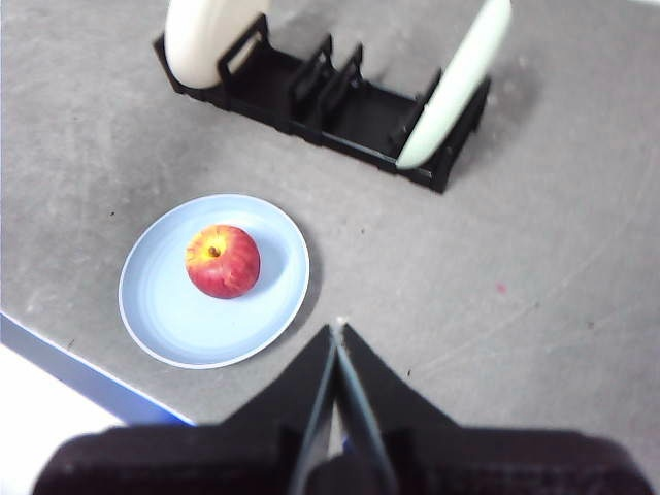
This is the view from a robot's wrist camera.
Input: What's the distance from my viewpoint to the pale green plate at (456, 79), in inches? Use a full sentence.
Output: The camera is separated from the pale green plate at (456, 79) by 15.2 in.
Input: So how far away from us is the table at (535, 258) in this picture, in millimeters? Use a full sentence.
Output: The camera is separated from the table at (535, 258) by 496 mm.
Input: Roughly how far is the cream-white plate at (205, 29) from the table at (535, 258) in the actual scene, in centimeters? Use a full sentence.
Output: The distance separating the cream-white plate at (205, 29) and the table at (535, 258) is roughly 43.0 cm.
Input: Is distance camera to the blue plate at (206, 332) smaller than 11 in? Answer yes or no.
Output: No.
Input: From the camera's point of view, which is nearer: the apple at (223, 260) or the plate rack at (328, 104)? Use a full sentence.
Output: Of the apple at (223, 260) and the plate rack at (328, 104), the camera is closer to the apple.
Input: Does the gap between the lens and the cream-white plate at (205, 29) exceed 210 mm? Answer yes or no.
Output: Yes.
